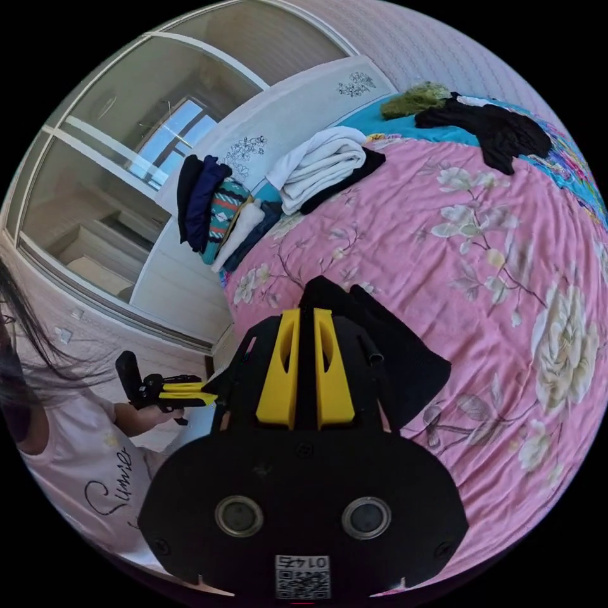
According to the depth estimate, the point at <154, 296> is 119.1 cm from the camera.
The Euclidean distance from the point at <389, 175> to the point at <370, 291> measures 35.1 cm.
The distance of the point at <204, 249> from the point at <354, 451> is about 78.0 cm.
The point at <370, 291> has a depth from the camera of 29.6 cm.
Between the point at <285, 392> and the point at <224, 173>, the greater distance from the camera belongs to the point at <224, 173>.
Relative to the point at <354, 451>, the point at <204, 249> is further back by 58.5 cm.
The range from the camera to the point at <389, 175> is 36.5 cm.
